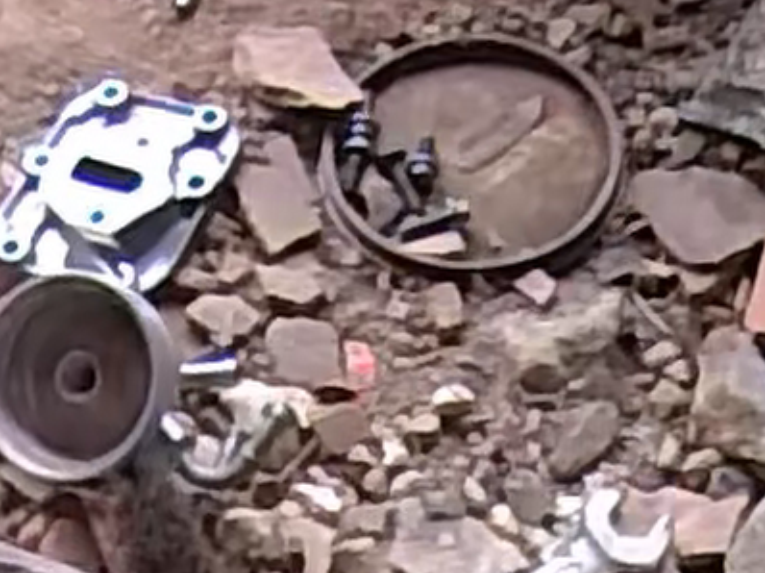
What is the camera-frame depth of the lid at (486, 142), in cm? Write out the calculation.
Edge pixels: (318, 153), (625, 153)
True size across the line of sight ≈ 14.6 cm
Size in the image = 625 − 318 = 307 px
Focal length ≈ 1510 px
Depth = focal length × true size / size in the image = 1510 × 14.6 / 307 = 71.8 cm
